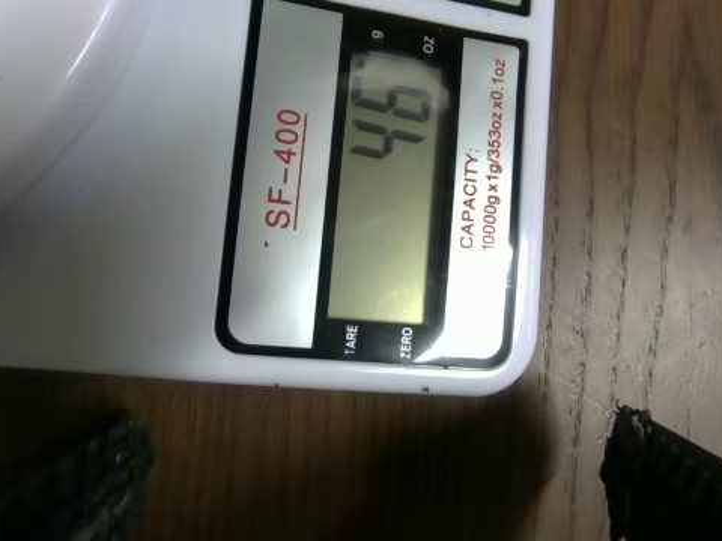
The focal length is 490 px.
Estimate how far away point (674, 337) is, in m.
0.116
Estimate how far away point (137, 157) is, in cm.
8.7
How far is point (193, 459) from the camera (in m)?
0.106
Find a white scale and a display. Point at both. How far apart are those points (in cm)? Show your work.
White scale: pixel (220, 182), depth: about 9.0 cm
Display: pixel (397, 102), depth: about 9.8 cm
Gap across the image: about 3.7 cm
Depth gap = 9.8 - 9.0 = 0.8 cm
Distance = sqrt(gap across the image^2 + depth gap^2) = sqrt(3.7^2 + 0.8^2) = 3.8 cm
